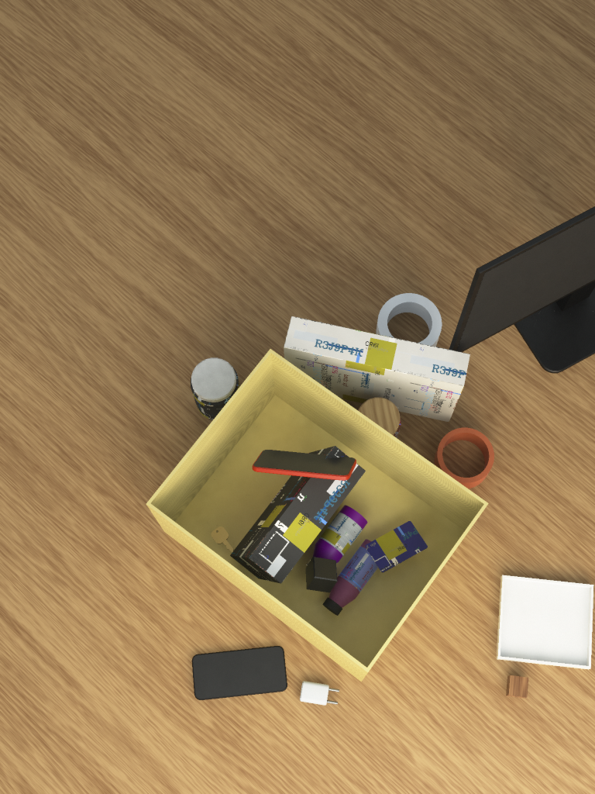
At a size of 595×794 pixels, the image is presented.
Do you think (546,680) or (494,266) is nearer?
(494,266)

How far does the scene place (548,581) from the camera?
1.84 metres

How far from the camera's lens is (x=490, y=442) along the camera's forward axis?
1.88m

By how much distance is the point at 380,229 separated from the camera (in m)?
2.05

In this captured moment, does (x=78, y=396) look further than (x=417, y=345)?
Yes

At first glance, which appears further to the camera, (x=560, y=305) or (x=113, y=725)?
(x=560, y=305)

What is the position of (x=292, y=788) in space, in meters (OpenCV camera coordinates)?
(-0.008, 0.603, 1.770)

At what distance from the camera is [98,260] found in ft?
6.68

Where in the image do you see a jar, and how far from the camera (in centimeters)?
(213,385), 184.1 centimeters

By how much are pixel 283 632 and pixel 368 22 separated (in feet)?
3.76

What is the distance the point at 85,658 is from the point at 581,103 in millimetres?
1318

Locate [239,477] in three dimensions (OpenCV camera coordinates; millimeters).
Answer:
(-97, 133, 1913)

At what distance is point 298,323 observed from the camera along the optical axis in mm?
1782

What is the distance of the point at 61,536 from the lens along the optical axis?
1.89 meters

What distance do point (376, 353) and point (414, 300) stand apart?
8.88 inches

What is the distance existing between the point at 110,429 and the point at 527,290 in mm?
731

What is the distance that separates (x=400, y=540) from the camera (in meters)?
1.83

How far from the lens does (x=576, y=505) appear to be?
6.220 ft
